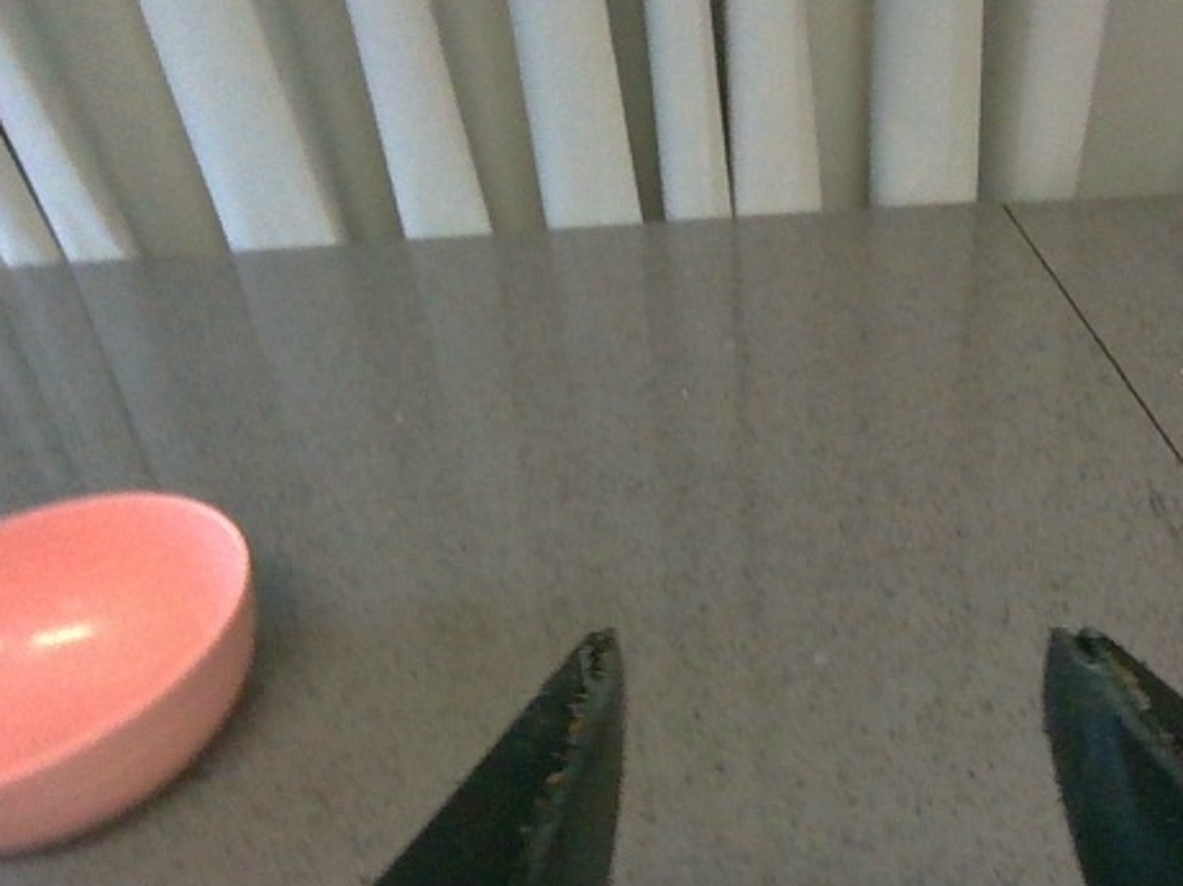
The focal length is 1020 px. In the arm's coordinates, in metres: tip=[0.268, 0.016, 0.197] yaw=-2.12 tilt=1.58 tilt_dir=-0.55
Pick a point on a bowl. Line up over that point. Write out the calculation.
Bowl: pixel (57, 672)
Where the gripper would land: below the picture
Offset right in the picture ≈ -0.257 m
Offset up in the picture ≈ 0.197 m
Picture right, in the arm's axes = (cos(yaw), sin(yaw)) = (cos(-2.12), sin(-2.12)) = (-0.522, -0.853)
Picture up, in the arm's axes = (-sin(yaw), cos(yaw)) = (0.853, -0.522)
Move = offset right × picture right + offset up × picture up = -0.257 × (-0.522, -0.853) + 0.197 × (0.853, -0.522) = (0.302, 0.116) m
Target = tip + move = (0.268, 0.016) + (0.302, 0.116) = (0.570, 0.132) m
Length of the move = √(0.302² + 0.116²) = 0.324 m
Lined up before moving (within 0.02 m)? 0.324 ≥ 0.02, so no
